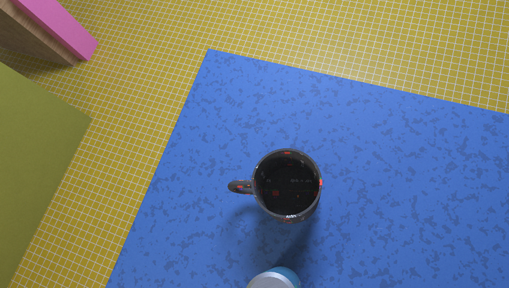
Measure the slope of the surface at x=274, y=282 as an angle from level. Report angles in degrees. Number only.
0
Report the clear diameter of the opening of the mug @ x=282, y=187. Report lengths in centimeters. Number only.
7.8
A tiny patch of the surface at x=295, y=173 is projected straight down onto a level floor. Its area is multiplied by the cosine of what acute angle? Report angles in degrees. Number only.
0
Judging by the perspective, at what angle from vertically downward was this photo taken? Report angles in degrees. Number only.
20
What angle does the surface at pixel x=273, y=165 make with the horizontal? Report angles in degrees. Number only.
90
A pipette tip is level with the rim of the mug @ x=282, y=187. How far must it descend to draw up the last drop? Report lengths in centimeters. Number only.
8.1
